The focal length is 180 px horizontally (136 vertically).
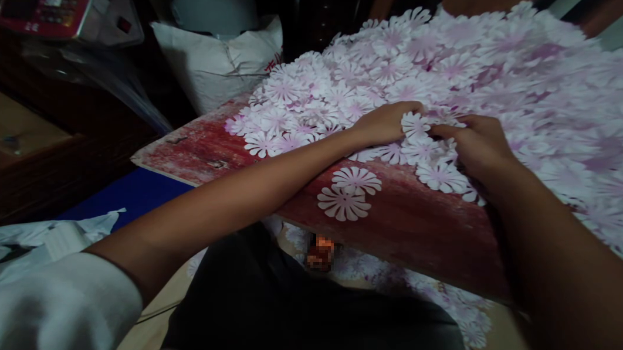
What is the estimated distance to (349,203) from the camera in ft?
0.69

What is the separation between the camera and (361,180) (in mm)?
241

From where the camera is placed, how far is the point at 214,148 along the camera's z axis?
0.26 m

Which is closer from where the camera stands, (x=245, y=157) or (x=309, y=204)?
(x=309, y=204)

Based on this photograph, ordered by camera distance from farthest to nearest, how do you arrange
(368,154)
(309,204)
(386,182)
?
1. (368,154)
2. (386,182)
3. (309,204)

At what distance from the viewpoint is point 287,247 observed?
59.4cm

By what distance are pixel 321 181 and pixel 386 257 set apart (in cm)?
12.2

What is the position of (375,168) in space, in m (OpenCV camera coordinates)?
(0.087, -0.012, 0.263)

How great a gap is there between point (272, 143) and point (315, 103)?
112 millimetres

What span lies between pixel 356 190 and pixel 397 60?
0.29 m

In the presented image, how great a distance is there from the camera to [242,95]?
0.38 meters

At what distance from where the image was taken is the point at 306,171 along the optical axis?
0.20 m

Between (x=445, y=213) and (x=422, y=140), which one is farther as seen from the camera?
(x=422, y=140)

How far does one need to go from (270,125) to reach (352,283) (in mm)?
613

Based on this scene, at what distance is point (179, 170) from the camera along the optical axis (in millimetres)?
223

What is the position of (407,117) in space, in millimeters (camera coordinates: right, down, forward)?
(123, -98, 251)

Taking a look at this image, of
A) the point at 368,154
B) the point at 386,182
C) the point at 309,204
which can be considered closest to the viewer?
the point at 309,204

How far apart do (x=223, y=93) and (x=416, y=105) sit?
17.34 inches

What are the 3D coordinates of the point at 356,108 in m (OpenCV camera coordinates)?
(0.073, -0.147, 0.316)

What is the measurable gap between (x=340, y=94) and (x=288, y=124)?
0.395 ft

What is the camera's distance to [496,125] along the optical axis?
0.24 m

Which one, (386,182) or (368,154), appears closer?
(386,182)

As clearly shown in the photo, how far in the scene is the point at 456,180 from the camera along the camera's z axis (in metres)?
0.25
